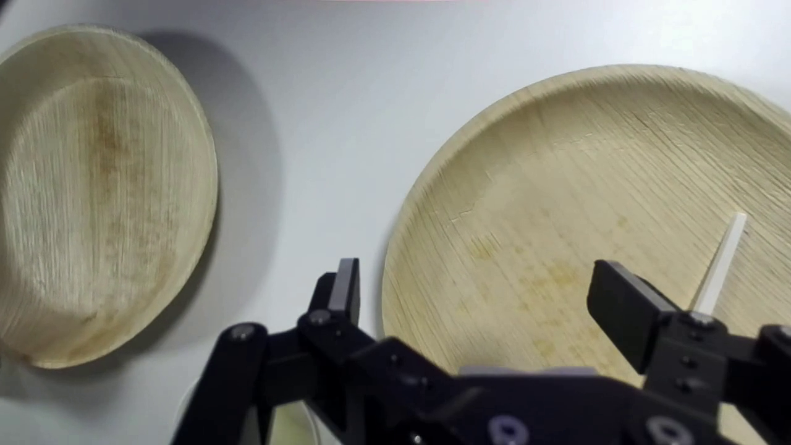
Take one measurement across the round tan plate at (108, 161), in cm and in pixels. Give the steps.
Physical size ≈ 22.7 cm
Opposite edges: (108, 29), (108, 351)
Size in pixels = 351 − 29 = 322 px
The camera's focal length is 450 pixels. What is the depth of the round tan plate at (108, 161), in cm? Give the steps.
Distance = focal length × physical size / size in pixels = 450 × 22.7 / 322 = 31.7 cm
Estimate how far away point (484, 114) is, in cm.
24.6
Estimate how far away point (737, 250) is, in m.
0.237
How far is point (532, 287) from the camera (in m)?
0.261
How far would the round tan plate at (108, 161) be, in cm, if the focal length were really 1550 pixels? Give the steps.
Distance = focal length × physical size / size in pixels = 1550 × 22.7 / 322 = 109.3 cm
